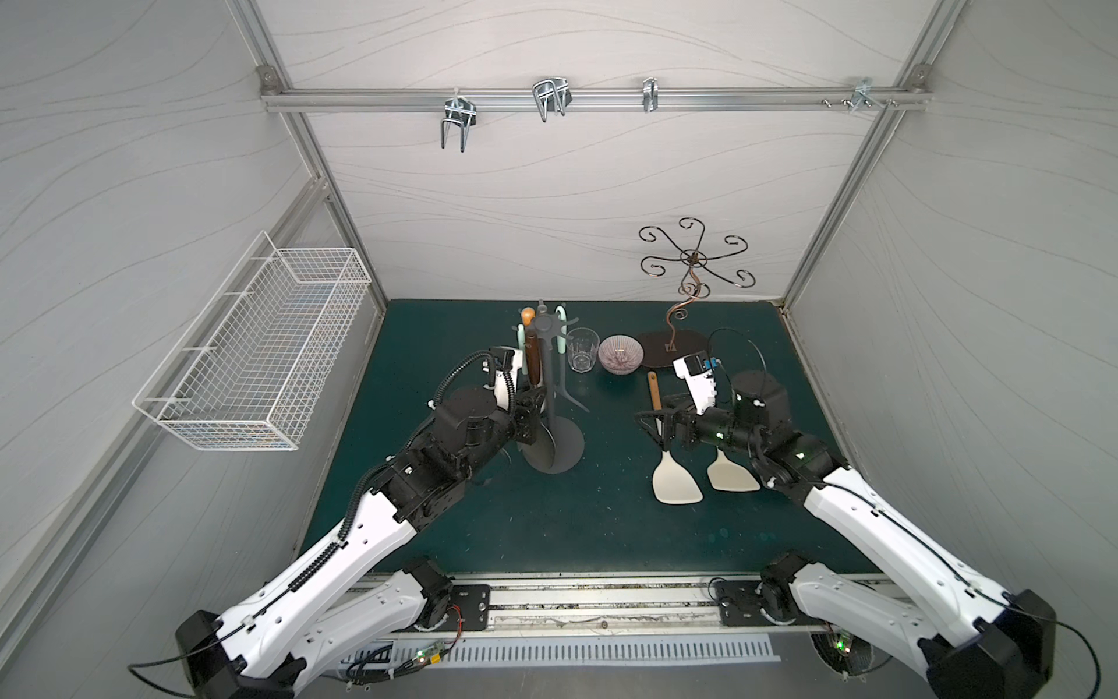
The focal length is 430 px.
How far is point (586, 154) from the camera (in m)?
0.932
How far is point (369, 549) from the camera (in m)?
0.451
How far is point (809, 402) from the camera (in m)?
1.047
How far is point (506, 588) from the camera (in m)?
0.784
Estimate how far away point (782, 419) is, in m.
0.567
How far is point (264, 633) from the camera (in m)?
0.398
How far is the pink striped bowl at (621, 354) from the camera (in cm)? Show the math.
Real size ≈ 10.9 cm
Edges: (606, 339), (636, 370)
Apparent size = √((636 - 606)² + (370 - 339)²) = 43 px
Depth = focal length · real size / apparent size = 430 · 10.9 / 43 = 109.0 cm
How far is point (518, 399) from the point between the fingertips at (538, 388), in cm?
8.9
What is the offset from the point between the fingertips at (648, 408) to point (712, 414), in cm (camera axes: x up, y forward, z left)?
0.4, -9.2, -8.0
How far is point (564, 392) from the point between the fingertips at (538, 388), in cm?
12.7
